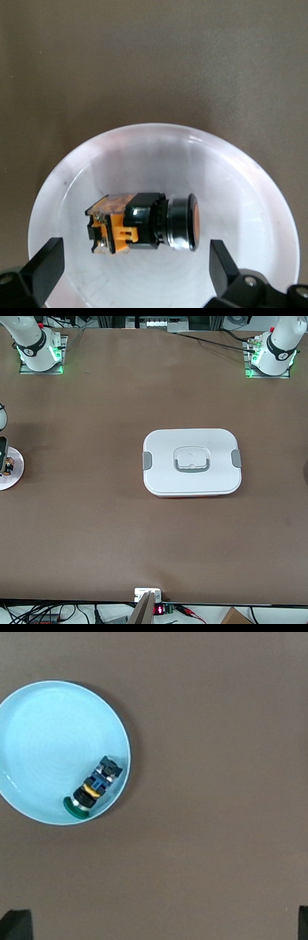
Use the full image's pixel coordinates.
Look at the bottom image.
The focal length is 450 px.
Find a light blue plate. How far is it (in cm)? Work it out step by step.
Location: (31, 741)
Edges: (57, 681), (57, 824)
Span in pixels = 824 - 681 = 143 px
Actual span: about 18.4 cm
Distance from the camera = focal length * actual span / span in pixels = 450 * 18.4 / 143 = 57.9 cm
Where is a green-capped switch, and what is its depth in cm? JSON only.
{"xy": [93, 790], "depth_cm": 54.6}
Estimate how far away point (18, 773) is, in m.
0.59
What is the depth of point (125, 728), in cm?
57.0
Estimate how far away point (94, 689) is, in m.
0.56
